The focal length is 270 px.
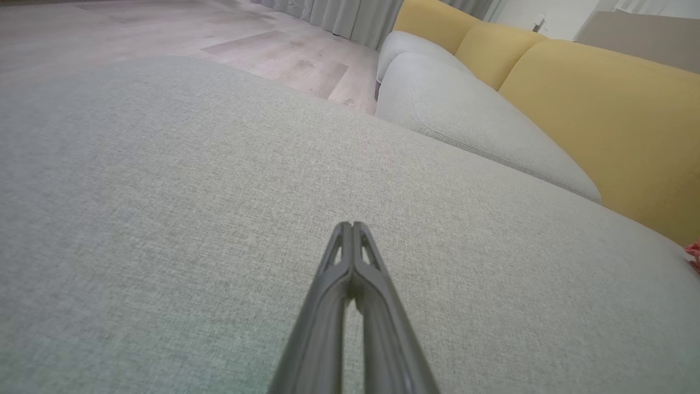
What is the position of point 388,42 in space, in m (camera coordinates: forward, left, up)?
(2.050, -0.294, 1.301)

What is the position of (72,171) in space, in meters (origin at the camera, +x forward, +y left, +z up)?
(0.157, 0.171, 0.024)

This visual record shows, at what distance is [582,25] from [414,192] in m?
2.030

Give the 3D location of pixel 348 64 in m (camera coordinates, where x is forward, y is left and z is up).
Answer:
(2.218, 0.012, 1.217)

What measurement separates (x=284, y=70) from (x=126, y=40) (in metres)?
0.765

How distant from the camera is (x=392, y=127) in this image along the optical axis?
385 mm

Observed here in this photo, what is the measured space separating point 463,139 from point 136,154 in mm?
591

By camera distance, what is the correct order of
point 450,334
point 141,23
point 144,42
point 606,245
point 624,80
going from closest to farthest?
1. point 450,334
2. point 606,245
3. point 624,80
4. point 144,42
5. point 141,23

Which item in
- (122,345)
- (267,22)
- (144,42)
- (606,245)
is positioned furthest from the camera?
(267,22)

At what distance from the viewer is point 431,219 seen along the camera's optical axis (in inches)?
8.94

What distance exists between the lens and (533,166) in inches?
24.28

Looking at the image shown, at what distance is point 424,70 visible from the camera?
991 mm

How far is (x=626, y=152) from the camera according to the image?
68.5cm

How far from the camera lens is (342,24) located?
3.174 m

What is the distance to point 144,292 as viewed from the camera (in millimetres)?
124

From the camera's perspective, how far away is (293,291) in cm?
14.7

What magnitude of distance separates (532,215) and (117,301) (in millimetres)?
357

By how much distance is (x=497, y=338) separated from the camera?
0.165 m

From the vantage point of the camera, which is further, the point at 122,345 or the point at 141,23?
the point at 141,23

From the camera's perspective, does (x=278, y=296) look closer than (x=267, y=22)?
Yes

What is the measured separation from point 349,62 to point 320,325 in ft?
8.477

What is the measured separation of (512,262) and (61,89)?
0.418 m

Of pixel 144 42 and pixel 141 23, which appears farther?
pixel 141 23
